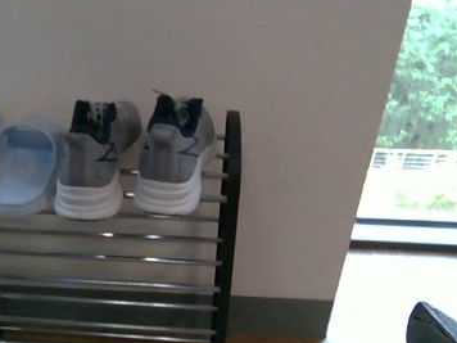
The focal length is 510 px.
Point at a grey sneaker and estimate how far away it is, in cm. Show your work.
Pixel: (107, 129)
Edge pixels: (79, 219), (111, 103)
Apparent span = √((111 − 79)² + (219 − 103)²) = 120 px
Actual span ≈ 15.6 cm
Depth = focal length × actual span ÷ apparent span = 510 × 15.6 ÷ 120 = 66.3 cm
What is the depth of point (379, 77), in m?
0.683
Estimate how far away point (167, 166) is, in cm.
61.0
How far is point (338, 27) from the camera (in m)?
0.649
